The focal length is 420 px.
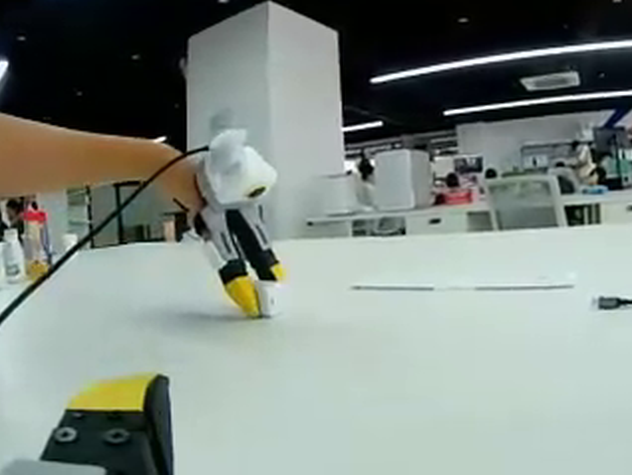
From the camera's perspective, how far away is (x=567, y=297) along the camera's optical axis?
14.67 inches

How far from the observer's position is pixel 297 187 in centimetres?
334.5

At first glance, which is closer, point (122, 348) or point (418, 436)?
point (418, 436)

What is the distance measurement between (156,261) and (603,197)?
7.201 ft

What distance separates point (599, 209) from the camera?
1.925 m

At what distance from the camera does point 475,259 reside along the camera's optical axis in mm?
664

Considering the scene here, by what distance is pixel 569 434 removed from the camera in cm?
15.9

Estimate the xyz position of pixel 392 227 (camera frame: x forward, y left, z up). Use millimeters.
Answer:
(2989, -550, 70)

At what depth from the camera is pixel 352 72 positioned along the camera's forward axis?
198.25 inches

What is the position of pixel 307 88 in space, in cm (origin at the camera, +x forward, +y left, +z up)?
(347.7, 10.8, 127.6)

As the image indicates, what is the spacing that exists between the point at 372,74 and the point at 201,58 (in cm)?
236.6

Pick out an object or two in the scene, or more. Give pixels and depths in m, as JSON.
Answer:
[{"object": "white worktop", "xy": [442, 398], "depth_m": 0.230}]

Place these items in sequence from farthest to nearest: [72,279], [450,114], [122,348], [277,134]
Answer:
[450,114] → [277,134] → [72,279] → [122,348]

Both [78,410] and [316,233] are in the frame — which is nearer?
[78,410]

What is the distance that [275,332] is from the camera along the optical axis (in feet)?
1.337

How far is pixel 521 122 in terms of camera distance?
487.6cm

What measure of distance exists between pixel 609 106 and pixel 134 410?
19.877ft

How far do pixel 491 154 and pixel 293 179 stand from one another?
311.6cm
